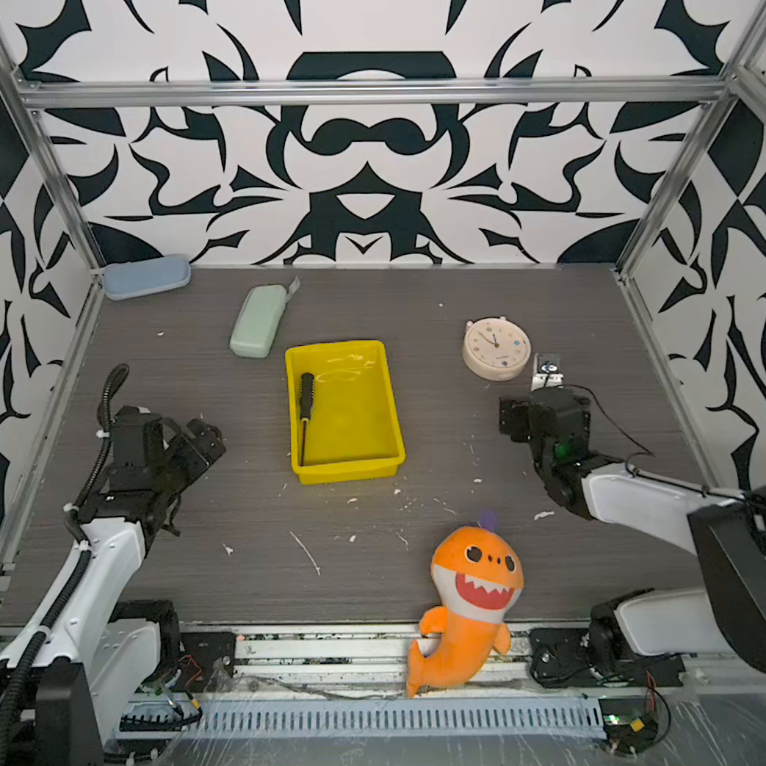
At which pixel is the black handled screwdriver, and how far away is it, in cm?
(308, 378), 102.6 cm
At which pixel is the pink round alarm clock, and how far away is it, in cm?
(494, 347), 107.0 cm
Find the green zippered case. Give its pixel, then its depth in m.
(256, 327), 1.085 m
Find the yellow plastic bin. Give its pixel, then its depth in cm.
(343, 411), 101.6 cm
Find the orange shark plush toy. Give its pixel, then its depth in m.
(475, 567), 0.756 m
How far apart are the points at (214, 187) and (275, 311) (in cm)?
28.2
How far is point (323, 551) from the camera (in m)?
0.85
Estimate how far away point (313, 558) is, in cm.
84.3
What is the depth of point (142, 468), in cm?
66.5
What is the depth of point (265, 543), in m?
0.86
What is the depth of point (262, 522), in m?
0.89
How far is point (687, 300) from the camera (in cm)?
107.4
